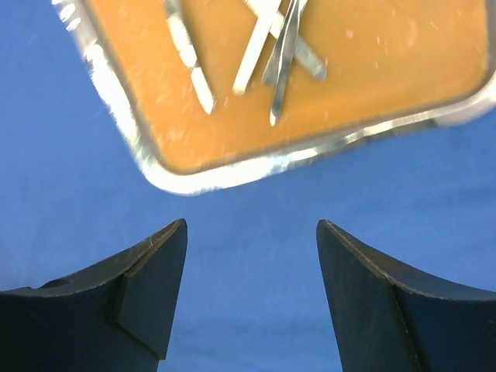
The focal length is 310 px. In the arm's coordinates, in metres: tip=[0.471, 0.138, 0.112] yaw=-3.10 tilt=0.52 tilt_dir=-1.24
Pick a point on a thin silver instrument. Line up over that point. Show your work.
Thin silver instrument: at (180, 32)
Going straight down, the gripper lands at: (271, 173)
Error right in the picture ≈ -0.060 m
Error up in the picture ≈ 0.096 m
Picture right, in the arm's axes = (cos(yaw), sin(yaw)) = (cos(-3.10), sin(-3.10)) = (-0.999, -0.042)
Picture up, in the arm's axes = (-sin(yaw), cos(yaw)) = (0.042, -0.999)
Move = error right · picture right + error up · picture up = -0.060 · (-0.999, -0.042) + 0.096 · (0.042, -0.999) = (0.064, -0.093) m
New position = tip + move = (0.471, 0.138) + (0.064, -0.093) = (0.535, 0.045) m
Distance to move = √(0.064² + (-0.093)²) = 0.113 m
Already lined up (within 0.02 m)? 0.113 ≥ 0.02, so no
